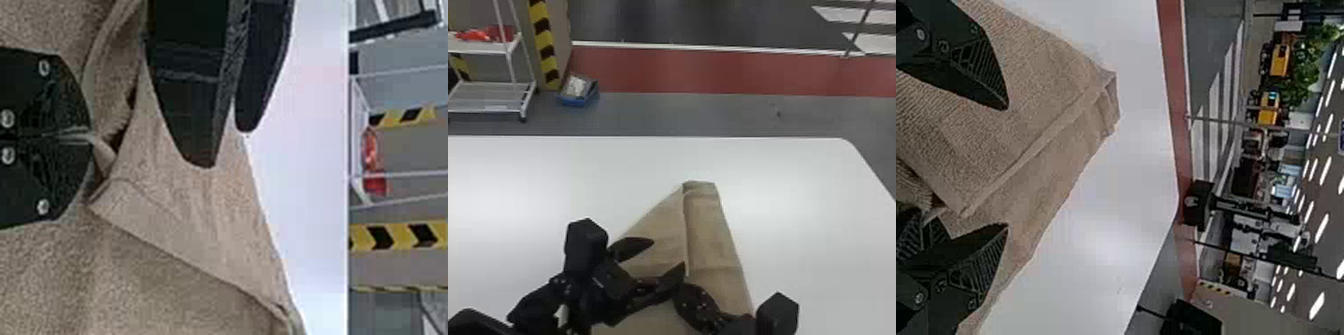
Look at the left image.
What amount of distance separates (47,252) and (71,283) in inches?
0.67

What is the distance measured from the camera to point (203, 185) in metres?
0.288

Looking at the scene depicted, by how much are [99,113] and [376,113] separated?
2451 millimetres

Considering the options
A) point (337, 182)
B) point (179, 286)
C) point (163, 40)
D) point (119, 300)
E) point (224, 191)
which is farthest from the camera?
point (337, 182)

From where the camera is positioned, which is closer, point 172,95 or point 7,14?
point 172,95

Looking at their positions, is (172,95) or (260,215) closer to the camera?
(172,95)

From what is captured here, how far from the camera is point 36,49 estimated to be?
8.02 inches

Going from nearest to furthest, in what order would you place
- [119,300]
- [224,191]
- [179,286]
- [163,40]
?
[163,40], [119,300], [179,286], [224,191]

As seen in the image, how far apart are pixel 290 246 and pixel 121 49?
268 millimetres

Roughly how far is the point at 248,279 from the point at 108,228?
0.368ft

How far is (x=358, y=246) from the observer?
2242 millimetres

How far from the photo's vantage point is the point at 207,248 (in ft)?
0.909

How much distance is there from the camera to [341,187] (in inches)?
24.07

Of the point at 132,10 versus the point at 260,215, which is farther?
the point at 260,215

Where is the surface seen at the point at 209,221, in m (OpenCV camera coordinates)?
(-0.008, 0.032, 0.288)

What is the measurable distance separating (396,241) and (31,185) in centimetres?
218.5

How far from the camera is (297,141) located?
0.500 metres

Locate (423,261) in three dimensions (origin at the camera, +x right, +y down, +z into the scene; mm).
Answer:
(982, 465, 2331)

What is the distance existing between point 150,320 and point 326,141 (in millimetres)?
392

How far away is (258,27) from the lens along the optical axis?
0.247 m

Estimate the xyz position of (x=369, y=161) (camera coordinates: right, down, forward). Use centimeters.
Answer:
(66.2, -3.1, 212.8)

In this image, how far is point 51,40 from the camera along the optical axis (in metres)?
0.210

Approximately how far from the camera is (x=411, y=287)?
8.982 feet
